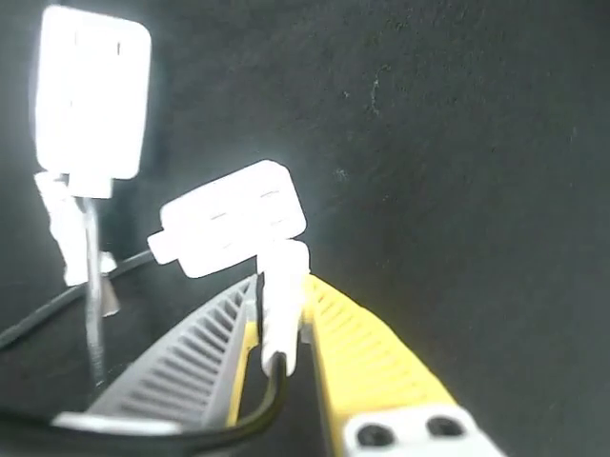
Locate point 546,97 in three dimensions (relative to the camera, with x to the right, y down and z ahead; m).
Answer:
(0.131, -0.066, 0.227)

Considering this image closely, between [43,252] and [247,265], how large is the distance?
77 millimetres

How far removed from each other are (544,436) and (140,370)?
309 mm

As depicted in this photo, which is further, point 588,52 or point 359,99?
point 588,52

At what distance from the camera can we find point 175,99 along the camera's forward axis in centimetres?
16.4

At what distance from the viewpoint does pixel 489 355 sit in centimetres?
25.3

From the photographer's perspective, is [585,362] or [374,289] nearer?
[374,289]

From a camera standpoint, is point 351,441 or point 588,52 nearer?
point 351,441

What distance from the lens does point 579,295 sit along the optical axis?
27.0 cm

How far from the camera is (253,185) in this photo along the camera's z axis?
0.572ft

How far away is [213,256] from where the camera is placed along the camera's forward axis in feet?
0.568

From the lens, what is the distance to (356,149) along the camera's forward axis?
195mm

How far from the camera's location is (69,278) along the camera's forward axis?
0.152 m

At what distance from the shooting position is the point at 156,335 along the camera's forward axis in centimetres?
18.1

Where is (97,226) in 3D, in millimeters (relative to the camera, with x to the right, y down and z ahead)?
(-70, 1, 154)

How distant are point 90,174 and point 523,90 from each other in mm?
206

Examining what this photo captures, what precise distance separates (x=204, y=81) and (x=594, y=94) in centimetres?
21.4

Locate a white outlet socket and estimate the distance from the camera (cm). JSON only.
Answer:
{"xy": [229, 228], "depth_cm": 17.3}
